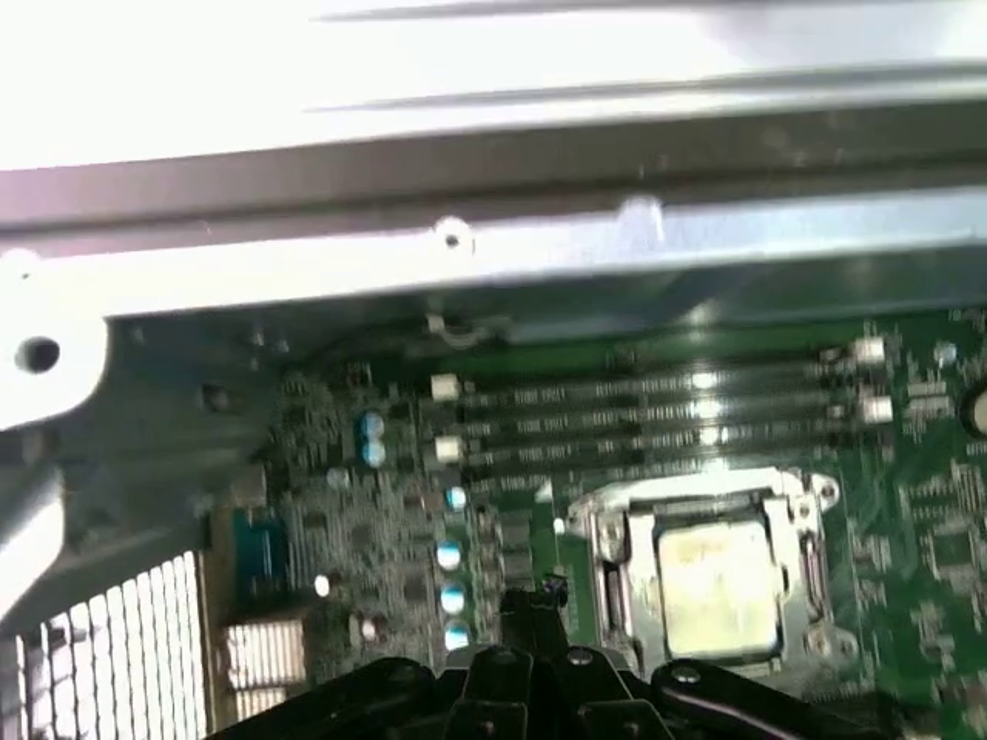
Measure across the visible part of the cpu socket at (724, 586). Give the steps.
True size ≈ 8.3 cm
Opposite edges: (596, 600), (826, 575)
Size in pixels = √((826 - 596)² + (600 - 575)²) = 231 px
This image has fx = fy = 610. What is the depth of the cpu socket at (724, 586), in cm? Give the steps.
Depth = focal length × true size / size in pixels = 610 × 8.3 / 231 = 21.9 cm
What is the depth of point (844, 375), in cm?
21.9
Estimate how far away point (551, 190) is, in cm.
7.4
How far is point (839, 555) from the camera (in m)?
0.223
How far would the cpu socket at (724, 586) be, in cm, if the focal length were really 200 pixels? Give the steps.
Depth = focal length × true size / size in pixels = 200 × 8.3 / 231 = 7.2 cm
